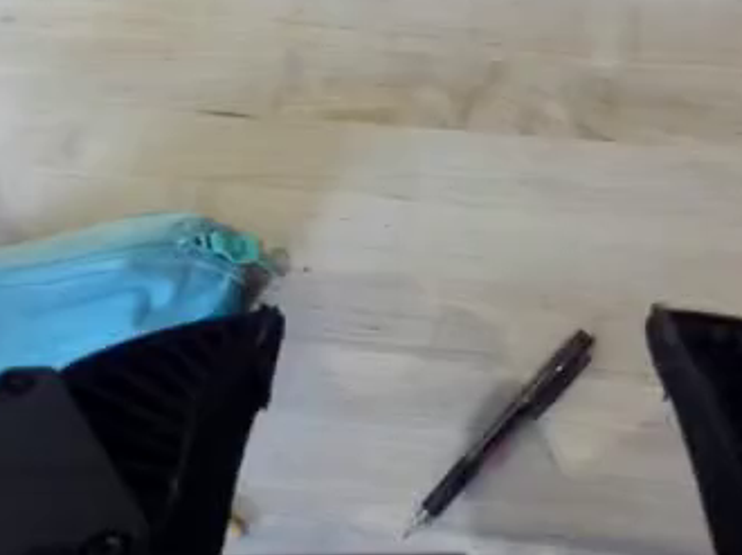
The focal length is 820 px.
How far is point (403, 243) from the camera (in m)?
0.482
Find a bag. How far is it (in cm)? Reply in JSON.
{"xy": [55, 297], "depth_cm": 43.0}
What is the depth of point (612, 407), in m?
0.445
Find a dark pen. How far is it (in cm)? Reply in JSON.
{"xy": [569, 358], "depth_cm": 44.6}
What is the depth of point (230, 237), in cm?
45.0
